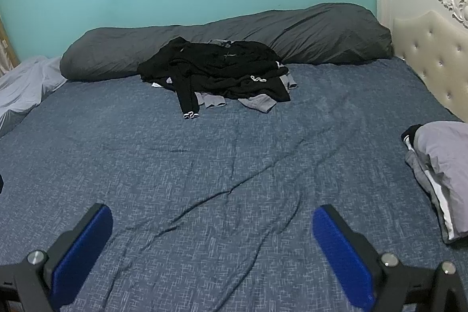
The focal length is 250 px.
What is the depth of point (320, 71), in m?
1.001
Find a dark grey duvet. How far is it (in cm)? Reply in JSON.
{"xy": [212, 279], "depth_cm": 39.6}
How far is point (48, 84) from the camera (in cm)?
122.3
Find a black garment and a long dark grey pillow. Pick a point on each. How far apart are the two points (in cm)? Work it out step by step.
Black garment: pixel (241, 68), depth ≈ 94.5 cm
Long dark grey pillow: pixel (325, 32), depth ≈ 98.4 cm
Offset in the image plane ≈ 46.5 cm
Depth offset = 98.4 - 94.5 = 3.9 cm
Distance = √(offset in the image plane² + depth offset²) = √(46.5² + 3.9²) = 46.7 cm
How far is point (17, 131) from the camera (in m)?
0.915
